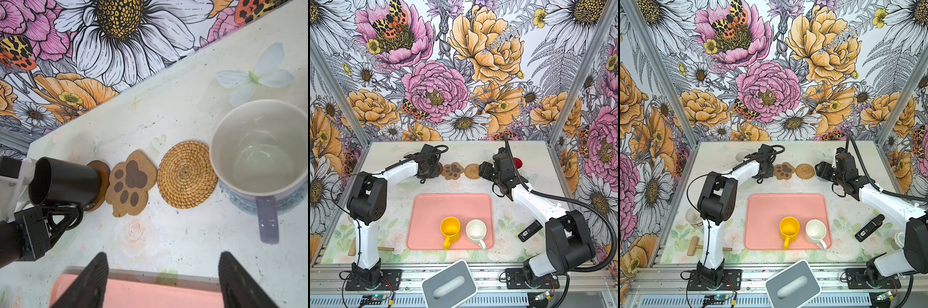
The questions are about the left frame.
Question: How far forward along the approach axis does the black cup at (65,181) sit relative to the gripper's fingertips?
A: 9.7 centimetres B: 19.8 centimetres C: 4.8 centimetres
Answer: B

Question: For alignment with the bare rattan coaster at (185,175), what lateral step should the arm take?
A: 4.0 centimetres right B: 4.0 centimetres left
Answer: A

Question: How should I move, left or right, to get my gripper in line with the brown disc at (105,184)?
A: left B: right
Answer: A

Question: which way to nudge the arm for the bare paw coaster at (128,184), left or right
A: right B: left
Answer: B

